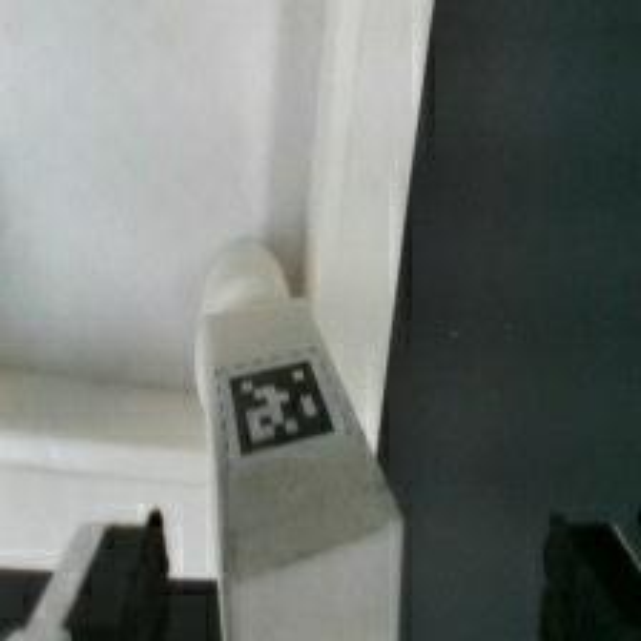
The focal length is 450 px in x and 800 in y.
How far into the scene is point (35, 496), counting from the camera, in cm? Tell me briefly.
Looks like 14.2 cm.
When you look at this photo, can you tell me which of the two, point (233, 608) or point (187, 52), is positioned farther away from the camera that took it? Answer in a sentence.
I'd go with point (187, 52).
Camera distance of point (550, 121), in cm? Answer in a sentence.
Its depth is about 17.6 cm.
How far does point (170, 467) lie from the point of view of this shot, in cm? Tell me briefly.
Depth: 14.7 cm.
